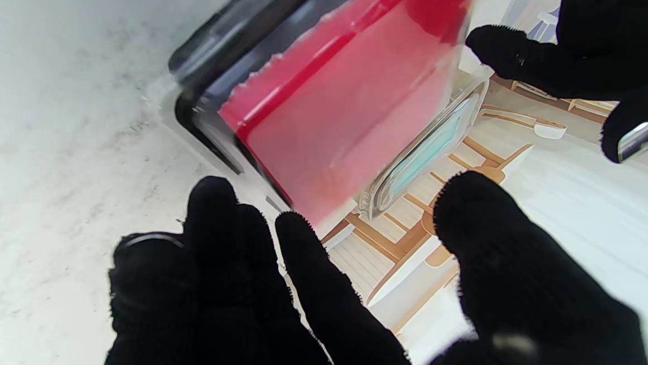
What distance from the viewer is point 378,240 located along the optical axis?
1.676 ft

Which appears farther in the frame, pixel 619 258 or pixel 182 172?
pixel 619 258

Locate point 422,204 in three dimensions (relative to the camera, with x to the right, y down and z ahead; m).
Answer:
(0.169, 0.039, 0.529)

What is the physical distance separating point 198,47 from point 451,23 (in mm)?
118

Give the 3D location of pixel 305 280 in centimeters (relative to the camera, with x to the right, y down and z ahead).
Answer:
(-0.6, 3.4, 10.5)

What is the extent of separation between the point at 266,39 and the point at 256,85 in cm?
1.8

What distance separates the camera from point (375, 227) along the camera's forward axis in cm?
52.3

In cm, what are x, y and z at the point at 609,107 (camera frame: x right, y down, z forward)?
(55.0, -14.3, 60.3)

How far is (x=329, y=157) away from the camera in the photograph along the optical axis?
5.86 inches

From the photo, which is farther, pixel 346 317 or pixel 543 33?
pixel 543 33

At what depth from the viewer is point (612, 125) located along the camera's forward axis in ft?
0.398

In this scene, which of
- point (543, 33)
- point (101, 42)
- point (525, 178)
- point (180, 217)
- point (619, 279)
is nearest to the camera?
point (101, 42)

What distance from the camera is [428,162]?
344mm

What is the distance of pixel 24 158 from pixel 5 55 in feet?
0.129

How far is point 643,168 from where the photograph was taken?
1.664 ft

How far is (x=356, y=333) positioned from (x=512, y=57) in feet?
0.524

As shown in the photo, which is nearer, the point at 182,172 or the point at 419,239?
the point at 182,172

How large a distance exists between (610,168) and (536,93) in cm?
21.4

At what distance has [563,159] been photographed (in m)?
0.540

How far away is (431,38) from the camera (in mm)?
149

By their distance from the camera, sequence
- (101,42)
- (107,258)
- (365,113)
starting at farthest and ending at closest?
(107,258), (365,113), (101,42)

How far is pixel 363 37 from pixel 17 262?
18.0cm

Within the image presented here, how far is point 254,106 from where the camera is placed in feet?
0.340
